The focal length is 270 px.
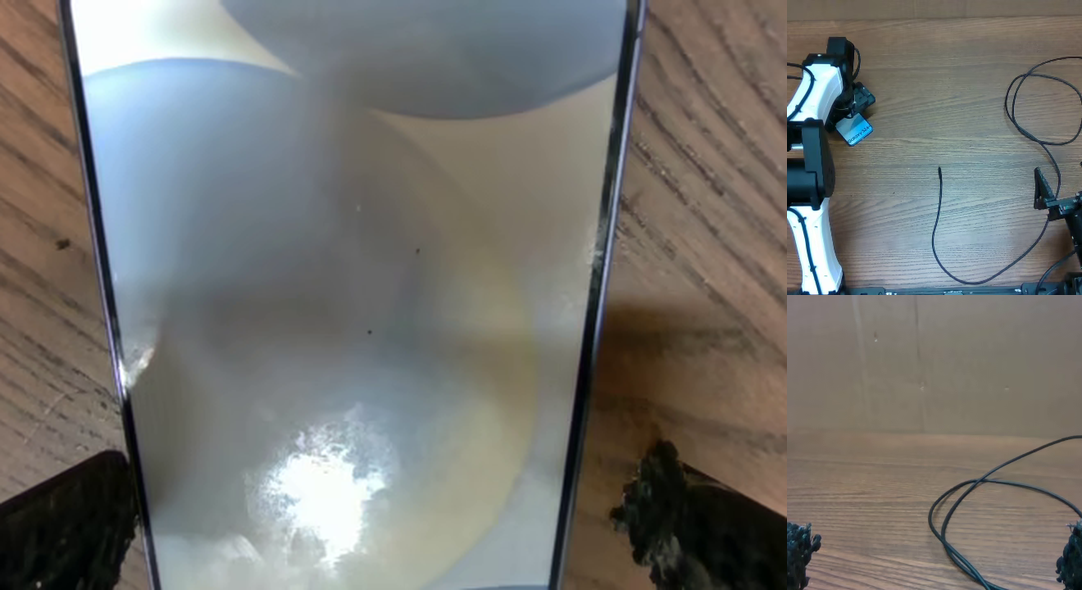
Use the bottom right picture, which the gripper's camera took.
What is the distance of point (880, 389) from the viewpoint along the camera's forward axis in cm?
64.5

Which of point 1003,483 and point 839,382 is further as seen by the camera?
point 839,382

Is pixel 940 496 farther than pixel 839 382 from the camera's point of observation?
No

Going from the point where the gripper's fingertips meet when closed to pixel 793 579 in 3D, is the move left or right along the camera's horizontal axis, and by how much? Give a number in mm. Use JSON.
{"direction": "left", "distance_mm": 47}

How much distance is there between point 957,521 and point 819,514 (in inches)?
8.05

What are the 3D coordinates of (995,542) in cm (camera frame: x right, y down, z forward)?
(7.7, 12.5, 33.1)

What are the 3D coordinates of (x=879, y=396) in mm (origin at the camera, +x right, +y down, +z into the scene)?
(-134, -113, 651)

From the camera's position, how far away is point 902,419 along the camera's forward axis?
2.176 ft

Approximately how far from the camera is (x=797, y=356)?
2.150 ft

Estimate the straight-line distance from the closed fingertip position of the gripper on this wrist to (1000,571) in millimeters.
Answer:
236

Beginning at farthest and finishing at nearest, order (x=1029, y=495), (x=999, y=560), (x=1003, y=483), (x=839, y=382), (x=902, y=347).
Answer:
(x=839, y=382)
(x=902, y=347)
(x=1003, y=483)
(x=1029, y=495)
(x=999, y=560)

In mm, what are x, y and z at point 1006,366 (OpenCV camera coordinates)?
(153, -161, 561)

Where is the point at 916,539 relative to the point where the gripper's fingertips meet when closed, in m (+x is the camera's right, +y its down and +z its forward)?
(-0.026, 0.091, 0.249)

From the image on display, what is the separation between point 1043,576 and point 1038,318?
1.505ft

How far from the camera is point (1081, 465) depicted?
48.2 centimetres

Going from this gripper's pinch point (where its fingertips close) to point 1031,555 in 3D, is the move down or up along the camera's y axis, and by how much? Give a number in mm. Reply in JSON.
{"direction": "down", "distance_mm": 98}

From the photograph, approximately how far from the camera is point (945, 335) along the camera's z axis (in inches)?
22.14

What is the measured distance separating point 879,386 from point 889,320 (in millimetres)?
149

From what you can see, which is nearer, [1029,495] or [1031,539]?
[1031,539]

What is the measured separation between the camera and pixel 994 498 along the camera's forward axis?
41.0cm

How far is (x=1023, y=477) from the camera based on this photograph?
45.7cm

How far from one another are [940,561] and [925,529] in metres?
0.056

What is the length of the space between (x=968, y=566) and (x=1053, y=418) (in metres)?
0.413

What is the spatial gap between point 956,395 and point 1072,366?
9.81 inches

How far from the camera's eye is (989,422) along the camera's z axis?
618 millimetres

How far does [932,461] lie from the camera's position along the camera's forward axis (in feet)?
1.731

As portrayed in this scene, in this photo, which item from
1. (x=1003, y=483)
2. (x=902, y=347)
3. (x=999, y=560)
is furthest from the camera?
(x=902, y=347)
